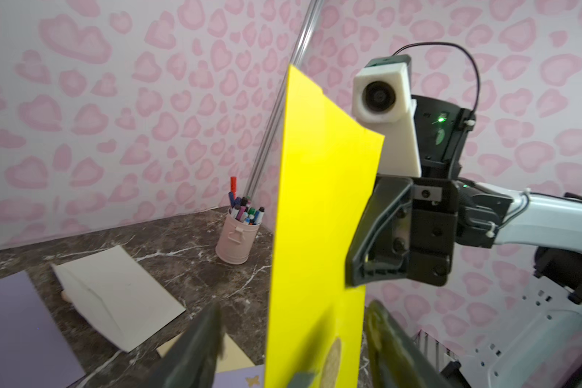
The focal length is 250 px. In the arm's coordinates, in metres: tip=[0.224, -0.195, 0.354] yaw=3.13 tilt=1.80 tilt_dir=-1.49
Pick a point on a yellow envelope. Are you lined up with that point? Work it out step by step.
Yellow envelope: at (322, 199)
Where the gripper would land if it went straight down: (293, 313)
Gap right in the image ≈ -0.006 m (measured parallel to the ground, though from here the point appears right of the landing spot)
Gap up in the image ≈ 0.006 m
Image right, in the arm's axes = (cos(yaw), sin(yaw)) = (cos(3.13), sin(3.13)) = (-1.000, 0.012)
Image up, in the arm's axes = (-sin(yaw), cos(yaw)) = (-0.012, -1.000)
Move = gap right × image right + gap up × image up = -0.006 × (-1.000, 0.012) + 0.006 × (-0.012, -1.000) = (0.006, -0.006) m
Goal = tip + move = (0.224, -0.195) + (0.006, -0.006) = (0.230, -0.201) m
Distance to move = √(0.006² + (-0.006)²) = 0.008 m
Lined up (within 0.02 m)? 0.008 < 0.02, so yes
